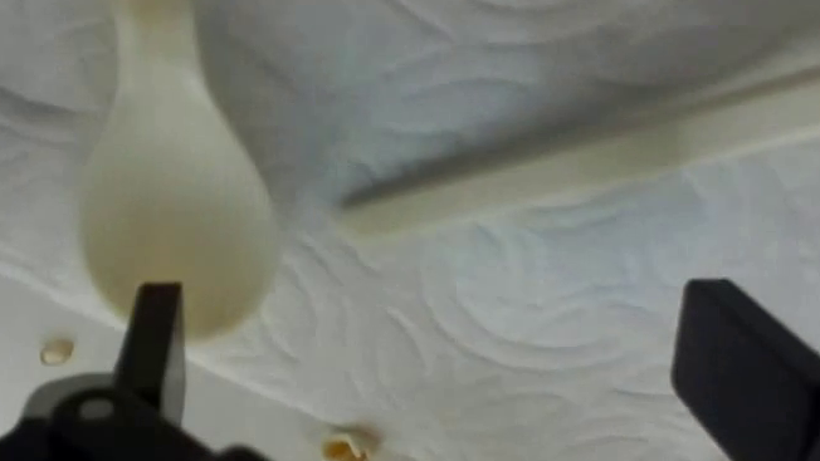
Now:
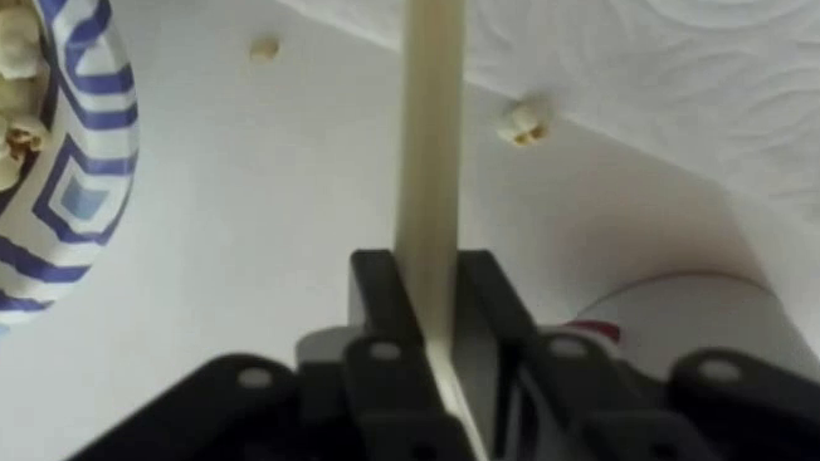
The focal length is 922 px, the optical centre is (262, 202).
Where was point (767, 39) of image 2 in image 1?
[587, 383]
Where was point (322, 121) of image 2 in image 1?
hidden
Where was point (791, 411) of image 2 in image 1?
on the gripper
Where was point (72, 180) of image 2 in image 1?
out of view
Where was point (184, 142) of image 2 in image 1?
out of view
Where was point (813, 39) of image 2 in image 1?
[635, 388]
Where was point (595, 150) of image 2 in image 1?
out of view
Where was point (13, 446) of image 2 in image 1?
out of view
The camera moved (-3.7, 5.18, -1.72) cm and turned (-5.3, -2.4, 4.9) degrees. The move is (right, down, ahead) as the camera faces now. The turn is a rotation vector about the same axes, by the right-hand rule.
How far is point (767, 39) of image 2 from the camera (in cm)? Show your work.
In image 1: (587, 383)
Lens distortion: small
With the camera's turn undone = (587, 383) rotated by (5.3, 2.4, -4.9) degrees = (637, 268)
Disparity in y = 268 - 39 = 229 px
Pixels from centre = 268 - 202 = 66 px
Depth = (focal length × move down - pixels from centre × move ahead) / disparity = (922 × 5.18 - 66 × (-1.72)) / 229 = (4775.96 - (-113.52)) / 229 = 4889.48 / 229 = 21.4 cm
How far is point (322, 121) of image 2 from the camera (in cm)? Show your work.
In image 1: hidden, so can't triangulate
Estimated depth ≈ 23.0 cm
